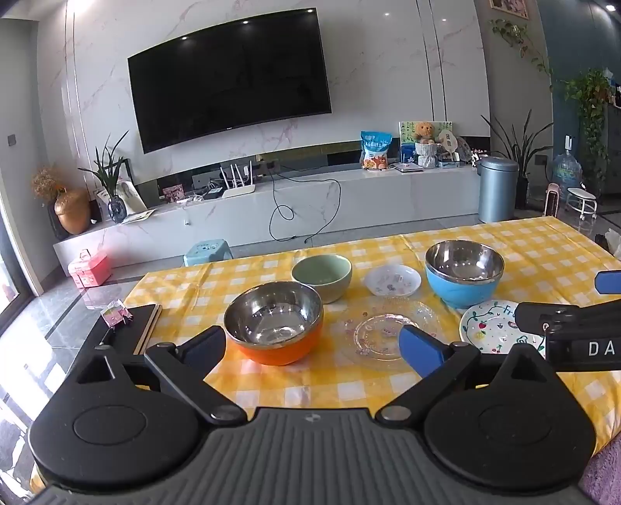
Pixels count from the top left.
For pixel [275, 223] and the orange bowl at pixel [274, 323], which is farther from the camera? Pixel [275, 223]
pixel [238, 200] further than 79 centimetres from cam Yes
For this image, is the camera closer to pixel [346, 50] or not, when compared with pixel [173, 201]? Yes
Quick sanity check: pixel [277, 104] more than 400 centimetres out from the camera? No
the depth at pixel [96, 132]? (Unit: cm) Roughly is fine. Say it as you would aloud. One hundred forty-nine centimetres
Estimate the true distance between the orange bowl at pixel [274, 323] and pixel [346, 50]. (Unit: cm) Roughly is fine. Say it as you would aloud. One hundred seventy-two centimetres
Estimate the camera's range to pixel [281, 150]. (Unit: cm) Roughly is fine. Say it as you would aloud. One hundred seventy-two centimetres
